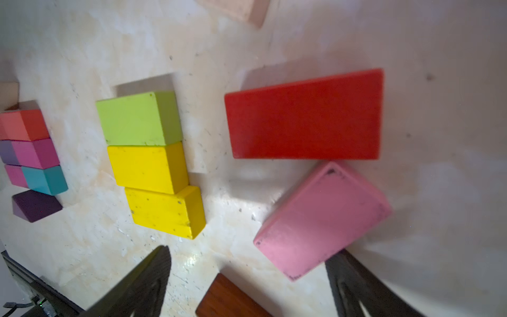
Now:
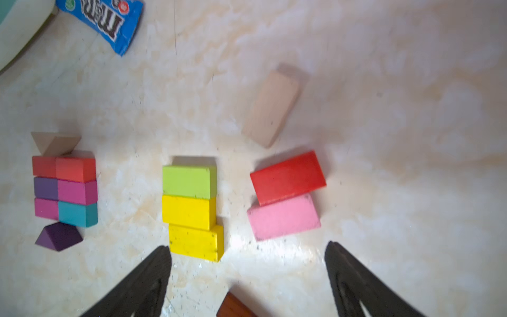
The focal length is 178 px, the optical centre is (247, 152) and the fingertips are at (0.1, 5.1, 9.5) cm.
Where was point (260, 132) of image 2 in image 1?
out of view
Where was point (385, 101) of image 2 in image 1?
out of view
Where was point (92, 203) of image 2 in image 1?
[52, 166]
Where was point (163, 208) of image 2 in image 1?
[112, 165]
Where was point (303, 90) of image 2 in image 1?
out of view
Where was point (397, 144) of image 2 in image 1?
out of view
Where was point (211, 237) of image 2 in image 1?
[178, 204]
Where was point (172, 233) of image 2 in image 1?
[130, 199]
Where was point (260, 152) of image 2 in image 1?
[242, 42]
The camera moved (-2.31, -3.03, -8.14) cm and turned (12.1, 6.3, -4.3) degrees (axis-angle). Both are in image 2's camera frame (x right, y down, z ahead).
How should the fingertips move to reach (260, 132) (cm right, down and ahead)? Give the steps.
Match in image 1: out of view, so can't triangulate
Depth ≈ 16.6 cm
Right of the camera = (x - centre x) × depth / focal length = (260 - 247) × 16.6 / 178 = 1.2 cm
Down from the camera = (y - centre y) × depth / focal length = (132 - 152) × 16.6 / 178 = -1.9 cm
Offset = (right, down, depth) - fingertips = (1.2, -1.9, 16.6) - (0.1, 5.1, 9.5) = (1.1, -7.0, 7.1) cm
Would closing now pinch that exact spot? no
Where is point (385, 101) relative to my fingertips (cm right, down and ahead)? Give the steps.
Match in image 1: out of view, so can't triangulate
Depth ≈ 14.4 cm
Right of the camera ≈ 11.3 cm
Down from the camera ≈ -3.8 cm
Offset = (right, down, depth) - fingertips = (11.3, -3.8, 14.4) - (0.1, 5.1, 9.5) = (11.2, -8.9, 4.9) cm
Would closing now pinch that exact spot? no
